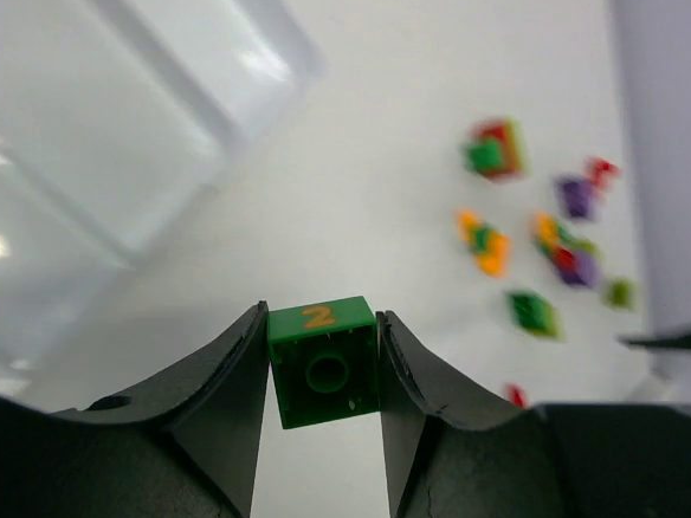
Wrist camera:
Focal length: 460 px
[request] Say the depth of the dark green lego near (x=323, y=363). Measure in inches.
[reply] 5.3 in
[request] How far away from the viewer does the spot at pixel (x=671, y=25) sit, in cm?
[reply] 72.4 cm
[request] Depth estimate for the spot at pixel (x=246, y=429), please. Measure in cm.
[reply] 10.7 cm
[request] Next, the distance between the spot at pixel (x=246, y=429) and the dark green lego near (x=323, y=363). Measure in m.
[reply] 0.033 m
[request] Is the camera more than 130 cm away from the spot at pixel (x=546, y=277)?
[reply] no
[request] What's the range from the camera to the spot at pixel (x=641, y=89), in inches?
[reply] 30.4 in
